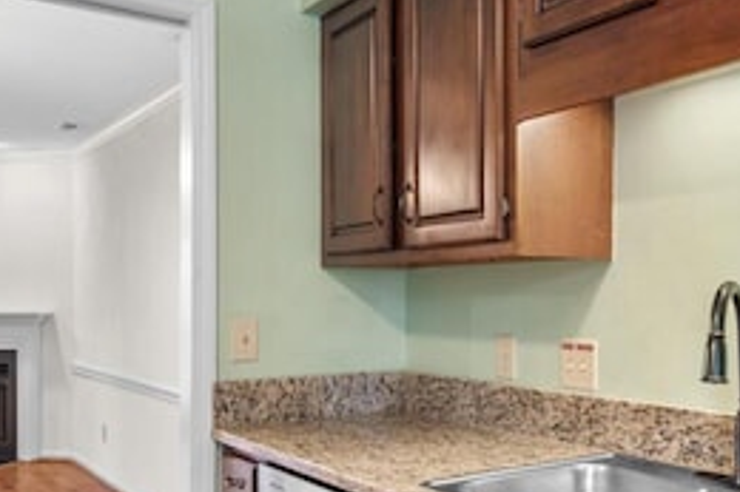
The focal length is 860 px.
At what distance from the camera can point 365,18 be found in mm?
2463

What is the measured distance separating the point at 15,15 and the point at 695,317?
3089mm

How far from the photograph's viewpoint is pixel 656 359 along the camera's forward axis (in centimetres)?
184

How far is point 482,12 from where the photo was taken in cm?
196

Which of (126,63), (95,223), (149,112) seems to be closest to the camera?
(126,63)

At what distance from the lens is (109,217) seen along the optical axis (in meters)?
6.22

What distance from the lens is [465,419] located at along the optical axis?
7.89 ft

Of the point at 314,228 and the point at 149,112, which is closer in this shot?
the point at 314,228

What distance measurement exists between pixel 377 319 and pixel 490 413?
0.56 metres

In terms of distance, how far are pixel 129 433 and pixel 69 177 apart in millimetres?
2505

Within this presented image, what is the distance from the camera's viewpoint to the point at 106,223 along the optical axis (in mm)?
6264

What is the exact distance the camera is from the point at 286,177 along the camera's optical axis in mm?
2628

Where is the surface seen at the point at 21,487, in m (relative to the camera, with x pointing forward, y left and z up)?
(5.98, 2.26, -1.61)

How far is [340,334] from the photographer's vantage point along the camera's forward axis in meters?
2.67

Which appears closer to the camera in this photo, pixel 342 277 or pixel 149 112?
pixel 342 277

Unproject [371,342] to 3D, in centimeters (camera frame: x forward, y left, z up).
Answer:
(272, -2, -31)

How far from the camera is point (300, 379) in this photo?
257 cm

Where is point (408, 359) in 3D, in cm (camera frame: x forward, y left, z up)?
(275, -13, -37)

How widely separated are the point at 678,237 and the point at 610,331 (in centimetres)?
29

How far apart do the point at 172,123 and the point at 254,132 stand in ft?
8.68

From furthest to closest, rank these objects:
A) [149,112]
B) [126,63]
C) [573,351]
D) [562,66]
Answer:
1. [149,112]
2. [126,63]
3. [573,351]
4. [562,66]

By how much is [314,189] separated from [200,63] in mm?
472
